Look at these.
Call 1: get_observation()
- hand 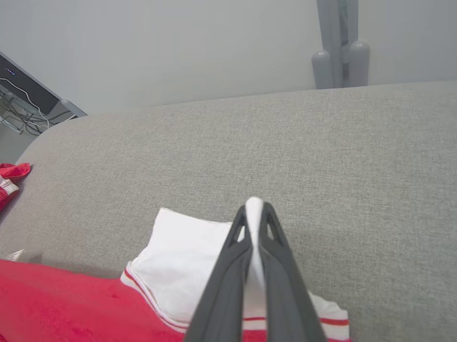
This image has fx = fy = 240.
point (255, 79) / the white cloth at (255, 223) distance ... 586 millimetres
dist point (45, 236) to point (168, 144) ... 202 millimetres
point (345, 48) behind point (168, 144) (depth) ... 138 millimetres
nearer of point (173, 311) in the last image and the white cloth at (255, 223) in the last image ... the white cloth at (255, 223) in the last image
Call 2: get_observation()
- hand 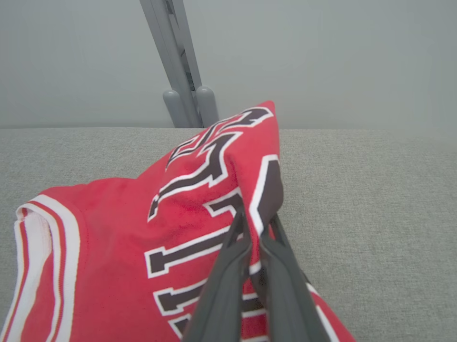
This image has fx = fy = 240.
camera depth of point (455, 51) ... 408 millimetres
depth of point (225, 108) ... 616 millimetres
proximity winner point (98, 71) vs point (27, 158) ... point (27, 158)
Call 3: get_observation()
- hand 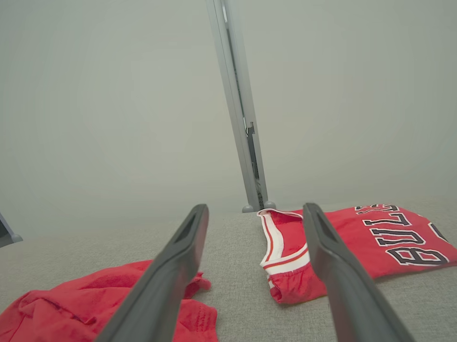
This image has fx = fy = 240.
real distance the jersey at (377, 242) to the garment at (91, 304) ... 317 millimetres
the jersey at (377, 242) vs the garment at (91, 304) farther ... the jersey
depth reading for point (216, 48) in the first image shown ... 557 millimetres
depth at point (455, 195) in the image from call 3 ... 665 millimetres
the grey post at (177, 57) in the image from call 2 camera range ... 504 millimetres
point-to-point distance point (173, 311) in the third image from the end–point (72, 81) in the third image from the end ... 966 millimetres
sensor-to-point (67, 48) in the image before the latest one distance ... 496 millimetres
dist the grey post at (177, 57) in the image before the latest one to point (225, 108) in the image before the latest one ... 168 millimetres
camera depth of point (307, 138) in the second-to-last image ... 281 millimetres
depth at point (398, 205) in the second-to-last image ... 217 millimetres
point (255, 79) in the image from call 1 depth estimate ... 609 millimetres
